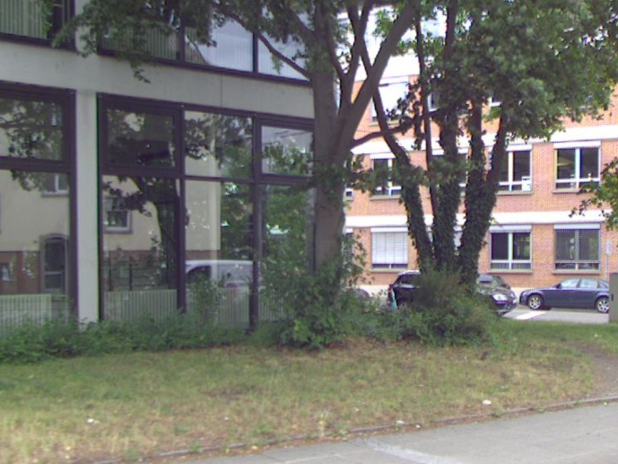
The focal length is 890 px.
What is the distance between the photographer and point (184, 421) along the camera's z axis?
725cm

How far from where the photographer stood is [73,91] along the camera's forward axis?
497 inches

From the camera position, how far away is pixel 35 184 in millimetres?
18248

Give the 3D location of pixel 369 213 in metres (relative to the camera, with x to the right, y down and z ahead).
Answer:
(3.19, -0.92, 46.30)

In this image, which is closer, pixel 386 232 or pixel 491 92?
pixel 491 92

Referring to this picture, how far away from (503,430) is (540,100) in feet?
13.8

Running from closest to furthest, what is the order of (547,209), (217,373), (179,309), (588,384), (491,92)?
1. (491,92)
2. (217,373)
3. (588,384)
4. (179,309)
5. (547,209)

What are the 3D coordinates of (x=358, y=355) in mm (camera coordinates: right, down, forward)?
(648, 1557, 11523)

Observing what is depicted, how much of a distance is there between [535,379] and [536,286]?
27342 millimetres

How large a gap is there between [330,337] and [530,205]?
31863mm

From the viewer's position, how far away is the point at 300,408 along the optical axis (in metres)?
7.93

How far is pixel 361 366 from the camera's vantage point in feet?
33.9

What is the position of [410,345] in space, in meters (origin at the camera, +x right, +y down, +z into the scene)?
(1.45, 1.56, 12.61)

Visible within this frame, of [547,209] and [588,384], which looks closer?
[588,384]

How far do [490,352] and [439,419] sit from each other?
4.21 metres

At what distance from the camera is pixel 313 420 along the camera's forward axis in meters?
7.70

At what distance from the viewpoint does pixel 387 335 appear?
43.5 feet

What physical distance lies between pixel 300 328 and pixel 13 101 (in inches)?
215

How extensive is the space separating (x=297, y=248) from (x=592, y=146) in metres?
38.9

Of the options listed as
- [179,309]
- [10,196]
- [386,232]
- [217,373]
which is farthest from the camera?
[386,232]

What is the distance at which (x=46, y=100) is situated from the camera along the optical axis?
43.1 feet

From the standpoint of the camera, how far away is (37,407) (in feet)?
24.3

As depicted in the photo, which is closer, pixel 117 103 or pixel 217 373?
pixel 217 373
